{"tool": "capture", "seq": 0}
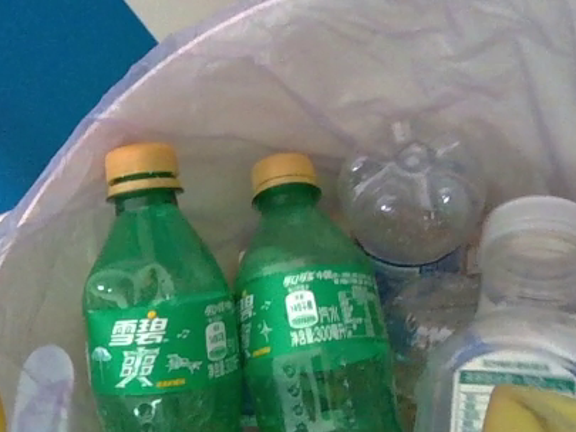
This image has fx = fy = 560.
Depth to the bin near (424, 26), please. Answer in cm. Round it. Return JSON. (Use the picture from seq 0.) {"result_cm": 21}
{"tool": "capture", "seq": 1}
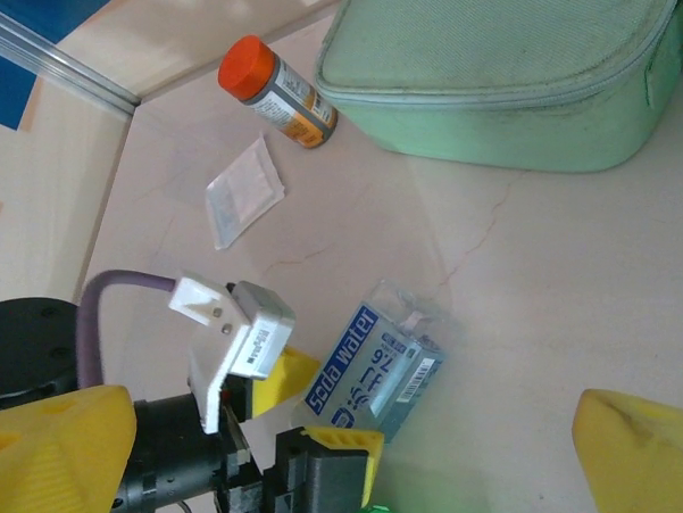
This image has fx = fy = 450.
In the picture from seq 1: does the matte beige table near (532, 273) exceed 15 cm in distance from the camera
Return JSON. {"result": true}
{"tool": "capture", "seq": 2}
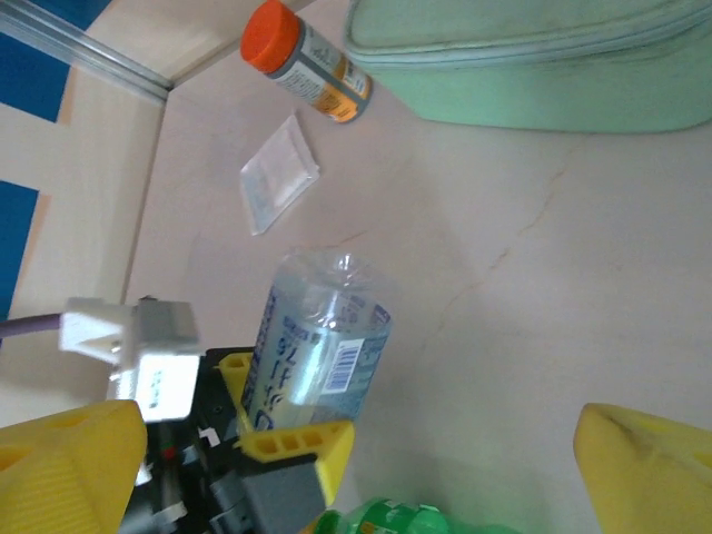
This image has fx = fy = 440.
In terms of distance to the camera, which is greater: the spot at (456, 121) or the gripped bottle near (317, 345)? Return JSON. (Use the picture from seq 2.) {"result": "spot at (456, 121)"}
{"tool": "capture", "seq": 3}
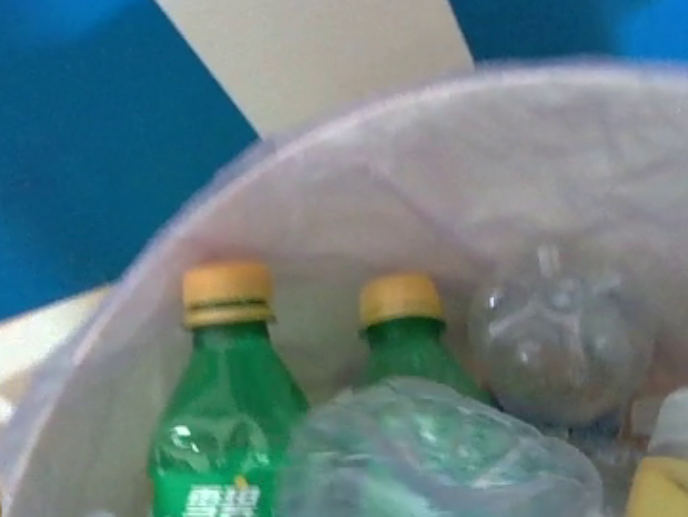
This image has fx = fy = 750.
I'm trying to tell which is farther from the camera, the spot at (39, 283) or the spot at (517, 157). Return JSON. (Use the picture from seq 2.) {"result": "spot at (39, 283)"}
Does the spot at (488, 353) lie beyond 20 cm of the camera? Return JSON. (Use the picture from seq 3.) {"result": true}
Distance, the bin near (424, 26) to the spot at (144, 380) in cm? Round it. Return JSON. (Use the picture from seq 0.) {"result_cm": 17}
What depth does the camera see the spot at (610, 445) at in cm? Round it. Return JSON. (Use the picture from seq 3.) {"result_cm": 28}
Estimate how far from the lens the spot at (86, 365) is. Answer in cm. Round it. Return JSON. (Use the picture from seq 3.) {"result_cm": 24}
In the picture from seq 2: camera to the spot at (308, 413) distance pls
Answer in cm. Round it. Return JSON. {"result_cm": 22}
